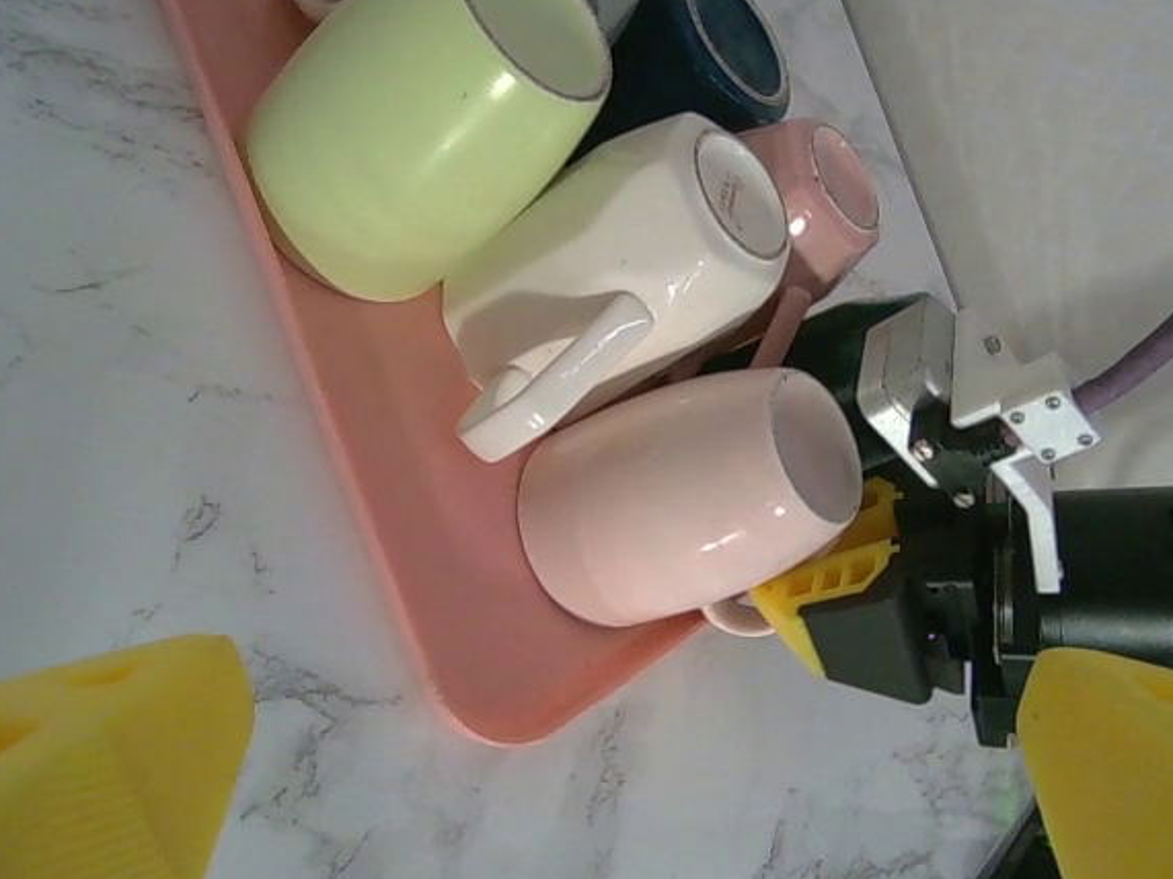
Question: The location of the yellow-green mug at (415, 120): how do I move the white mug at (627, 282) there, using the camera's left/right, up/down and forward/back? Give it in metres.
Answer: 0.057 m to the left / 0.040 m up / 0.022 m back.

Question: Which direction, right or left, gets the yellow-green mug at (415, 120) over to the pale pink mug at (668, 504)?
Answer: Right.

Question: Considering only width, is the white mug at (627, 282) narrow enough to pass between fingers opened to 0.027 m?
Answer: Nope.

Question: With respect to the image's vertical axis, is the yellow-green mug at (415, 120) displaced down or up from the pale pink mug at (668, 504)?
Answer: Up.

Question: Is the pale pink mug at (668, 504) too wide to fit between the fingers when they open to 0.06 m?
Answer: Yep.

